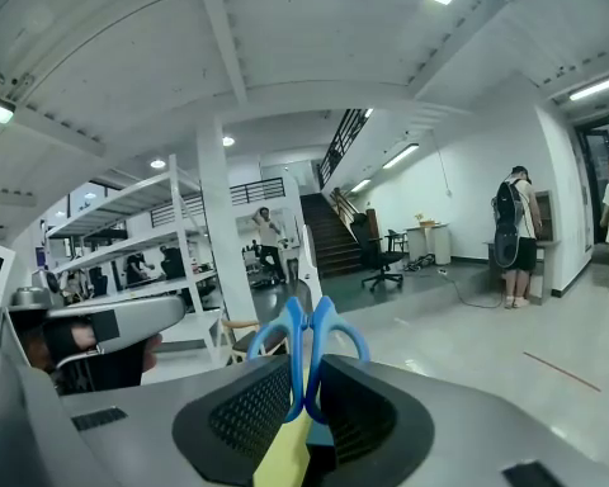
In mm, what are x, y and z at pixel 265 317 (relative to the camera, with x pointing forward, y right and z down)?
(2071, -450, 848)

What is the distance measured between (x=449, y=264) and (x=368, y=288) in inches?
63.90

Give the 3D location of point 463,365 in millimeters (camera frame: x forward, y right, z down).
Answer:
(972, 1170, 882)

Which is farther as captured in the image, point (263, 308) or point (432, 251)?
point (432, 251)

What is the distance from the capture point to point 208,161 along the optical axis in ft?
5.317

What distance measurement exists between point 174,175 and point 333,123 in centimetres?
573.4

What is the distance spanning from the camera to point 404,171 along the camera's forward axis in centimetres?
383.6

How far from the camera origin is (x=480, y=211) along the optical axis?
2238mm

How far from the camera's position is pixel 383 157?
3.953 metres

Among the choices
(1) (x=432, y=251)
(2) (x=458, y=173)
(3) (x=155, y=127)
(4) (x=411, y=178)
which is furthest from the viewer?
(4) (x=411, y=178)

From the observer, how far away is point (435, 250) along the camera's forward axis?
2906 millimetres

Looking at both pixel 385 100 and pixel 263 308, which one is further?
pixel 263 308

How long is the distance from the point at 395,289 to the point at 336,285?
940mm

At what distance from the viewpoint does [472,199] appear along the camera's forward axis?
2345mm

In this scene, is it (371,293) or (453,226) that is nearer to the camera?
(371,293)

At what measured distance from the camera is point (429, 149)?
2985mm

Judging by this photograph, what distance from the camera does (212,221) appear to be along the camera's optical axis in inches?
64.34

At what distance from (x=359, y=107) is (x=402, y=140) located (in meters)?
1.952

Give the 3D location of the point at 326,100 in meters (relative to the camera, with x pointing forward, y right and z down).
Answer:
(1.718, 0.214, -1.472)

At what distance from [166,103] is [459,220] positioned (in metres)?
4.259

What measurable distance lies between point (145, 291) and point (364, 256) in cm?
236.3

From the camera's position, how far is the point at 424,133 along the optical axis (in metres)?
2.985

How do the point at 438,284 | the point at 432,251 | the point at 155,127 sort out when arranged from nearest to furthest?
the point at 155,127 < the point at 438,284 < the point at 432,251
